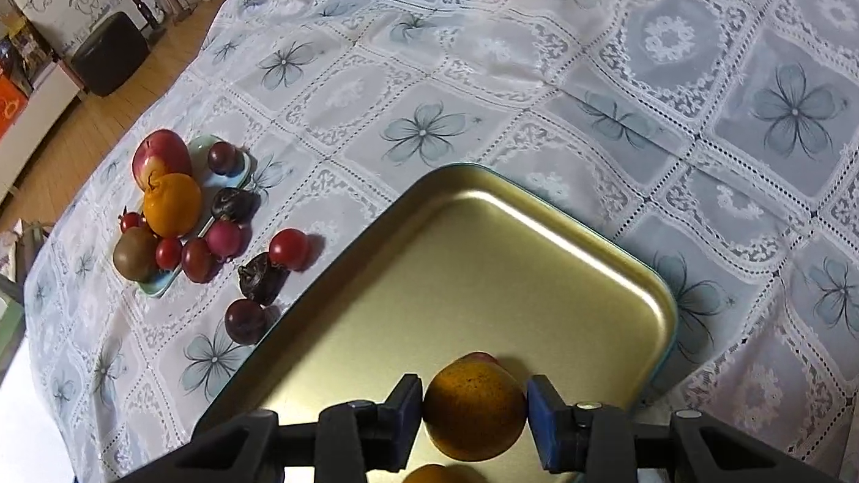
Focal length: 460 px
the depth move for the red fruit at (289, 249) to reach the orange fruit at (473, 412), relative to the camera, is closer
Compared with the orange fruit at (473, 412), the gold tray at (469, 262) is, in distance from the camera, farther.
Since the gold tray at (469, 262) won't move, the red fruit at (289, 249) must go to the right in the image to meet it.
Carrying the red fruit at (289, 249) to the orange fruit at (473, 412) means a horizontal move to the right in the frame.
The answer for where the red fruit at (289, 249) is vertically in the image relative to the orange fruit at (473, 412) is up.
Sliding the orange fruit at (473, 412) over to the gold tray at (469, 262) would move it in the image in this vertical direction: up.
